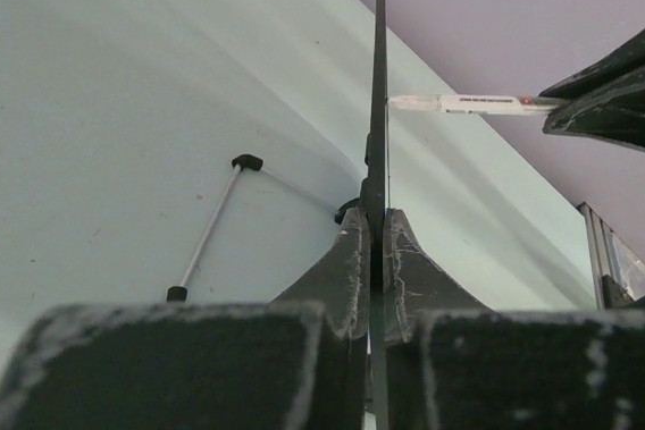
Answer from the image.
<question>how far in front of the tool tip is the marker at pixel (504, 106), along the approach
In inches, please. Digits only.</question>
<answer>4.8</answer>
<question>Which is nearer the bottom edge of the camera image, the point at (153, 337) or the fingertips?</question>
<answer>the point at (153, 337)</answer>
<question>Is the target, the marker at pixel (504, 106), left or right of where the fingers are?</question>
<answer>right</answer>
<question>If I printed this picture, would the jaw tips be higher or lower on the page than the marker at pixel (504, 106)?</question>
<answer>lower</answer>
